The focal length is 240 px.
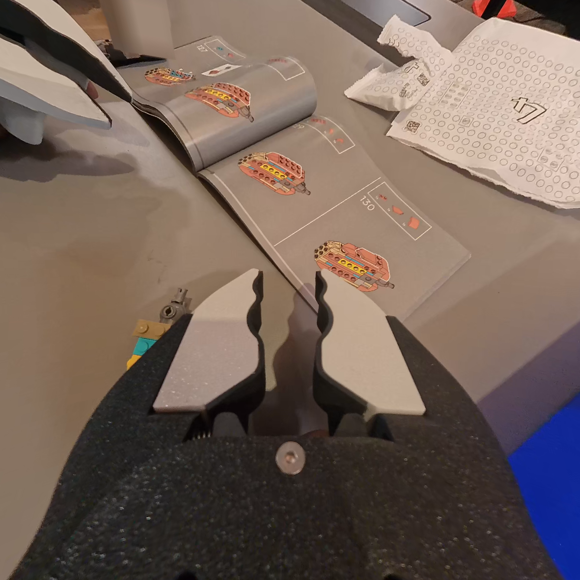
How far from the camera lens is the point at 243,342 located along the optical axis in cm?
8.1

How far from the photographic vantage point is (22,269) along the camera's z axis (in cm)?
16.1

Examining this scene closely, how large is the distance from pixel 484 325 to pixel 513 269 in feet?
0.19

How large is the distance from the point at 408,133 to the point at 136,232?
253 mm

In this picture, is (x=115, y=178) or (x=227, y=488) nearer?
(x=227, y=488)

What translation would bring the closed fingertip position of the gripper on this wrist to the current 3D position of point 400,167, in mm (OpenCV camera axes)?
(99, -101, 75)

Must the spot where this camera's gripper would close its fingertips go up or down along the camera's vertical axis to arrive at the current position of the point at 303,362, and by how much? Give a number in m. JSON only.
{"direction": "down", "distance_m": 0.055}

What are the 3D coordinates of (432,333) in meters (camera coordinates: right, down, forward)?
(0.096, 0.029, 0.164)

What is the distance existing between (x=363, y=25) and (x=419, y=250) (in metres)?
0.33

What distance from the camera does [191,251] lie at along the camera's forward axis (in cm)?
17.5

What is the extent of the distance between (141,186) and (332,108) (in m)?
0.20

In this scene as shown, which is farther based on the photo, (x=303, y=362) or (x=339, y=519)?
(x=303, y=362)

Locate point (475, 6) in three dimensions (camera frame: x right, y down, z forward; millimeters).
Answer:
(1576, -2413, 2073)

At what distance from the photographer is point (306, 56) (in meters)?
0.27

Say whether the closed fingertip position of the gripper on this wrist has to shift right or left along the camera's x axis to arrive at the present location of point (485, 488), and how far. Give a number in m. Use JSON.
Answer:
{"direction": "right", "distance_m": 0.040}

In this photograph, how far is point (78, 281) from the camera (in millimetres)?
160

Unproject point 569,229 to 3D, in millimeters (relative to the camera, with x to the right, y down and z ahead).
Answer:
(237, -51, 206)

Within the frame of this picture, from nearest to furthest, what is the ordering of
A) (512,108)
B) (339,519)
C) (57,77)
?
(339,519) < (57,77) < (512,108)

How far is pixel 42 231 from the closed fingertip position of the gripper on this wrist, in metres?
0.18

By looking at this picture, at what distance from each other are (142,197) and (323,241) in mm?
144

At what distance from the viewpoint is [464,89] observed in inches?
9.38

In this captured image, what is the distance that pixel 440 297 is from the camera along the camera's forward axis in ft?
0.57

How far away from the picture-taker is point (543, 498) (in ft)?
0.33

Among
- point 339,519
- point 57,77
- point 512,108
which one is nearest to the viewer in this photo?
point 339,519

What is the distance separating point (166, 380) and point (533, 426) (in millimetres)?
206

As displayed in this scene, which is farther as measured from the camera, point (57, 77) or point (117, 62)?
point (117, 62)

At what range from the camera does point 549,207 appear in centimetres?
21.4
